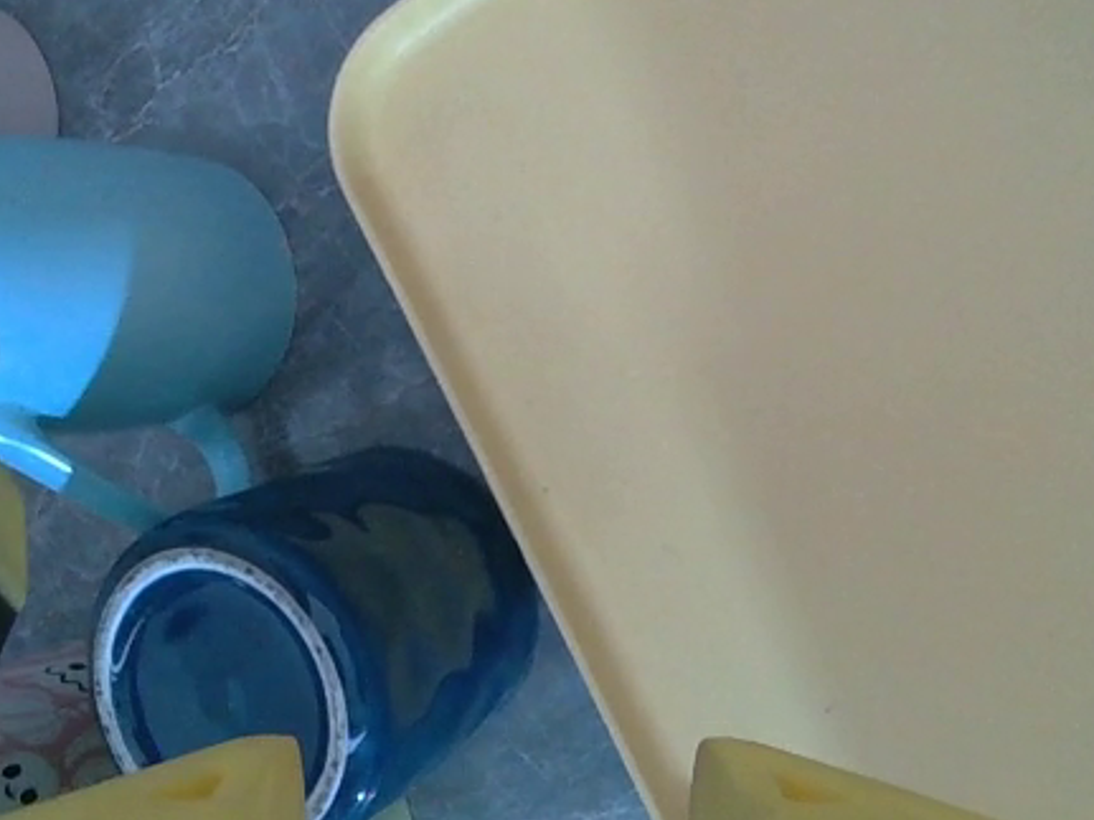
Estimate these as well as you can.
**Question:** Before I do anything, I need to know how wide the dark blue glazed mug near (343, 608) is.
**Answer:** ~77 millimetres

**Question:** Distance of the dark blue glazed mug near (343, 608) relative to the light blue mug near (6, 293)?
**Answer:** ~102 millimetres

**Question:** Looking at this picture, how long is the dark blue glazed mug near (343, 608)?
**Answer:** ~112 millimetres

